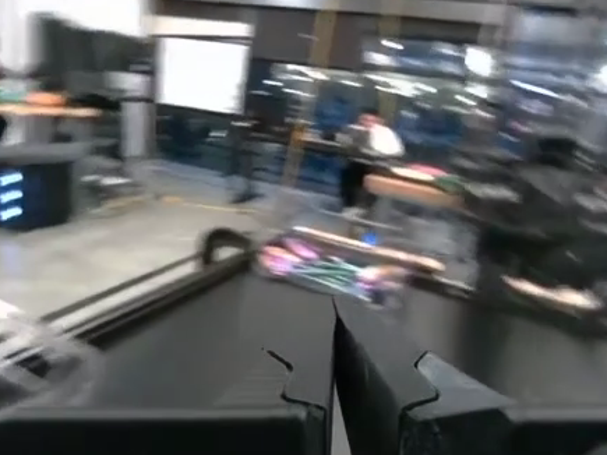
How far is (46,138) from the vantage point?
3397 millimetres

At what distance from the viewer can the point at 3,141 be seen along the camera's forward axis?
2963 mm

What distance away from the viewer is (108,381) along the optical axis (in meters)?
0.38

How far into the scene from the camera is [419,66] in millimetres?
3600

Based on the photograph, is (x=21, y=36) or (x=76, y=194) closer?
(x=76, y=194)

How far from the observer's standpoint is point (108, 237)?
3.04m

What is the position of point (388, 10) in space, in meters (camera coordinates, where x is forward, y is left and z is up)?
(3.602, -0.668, 1.708)

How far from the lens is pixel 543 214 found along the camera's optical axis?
1.825ft

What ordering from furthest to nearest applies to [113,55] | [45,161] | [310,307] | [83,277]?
[113,55]
[45,161]
[83,277]
[310,307]

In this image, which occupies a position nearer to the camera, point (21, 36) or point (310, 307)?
point (310, 307)

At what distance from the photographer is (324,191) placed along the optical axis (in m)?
3.97

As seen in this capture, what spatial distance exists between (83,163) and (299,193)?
1765 mm

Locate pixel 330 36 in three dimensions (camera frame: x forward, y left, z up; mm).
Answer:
(3767, -216, 1572)

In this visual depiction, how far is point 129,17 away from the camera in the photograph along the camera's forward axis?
13.594 feet

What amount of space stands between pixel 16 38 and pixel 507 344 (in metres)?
4.19

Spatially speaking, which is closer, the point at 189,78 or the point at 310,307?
the point at 310,307

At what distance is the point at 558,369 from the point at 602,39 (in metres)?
3.58

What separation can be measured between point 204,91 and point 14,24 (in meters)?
1.52

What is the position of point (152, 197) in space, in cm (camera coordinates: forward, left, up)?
(421.3, 141.7, 28.1)

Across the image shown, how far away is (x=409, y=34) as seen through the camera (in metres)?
3.59

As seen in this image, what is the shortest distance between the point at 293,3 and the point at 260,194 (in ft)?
5.40

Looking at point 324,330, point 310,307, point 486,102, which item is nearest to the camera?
point 324,330

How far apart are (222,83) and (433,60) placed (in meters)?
1.73
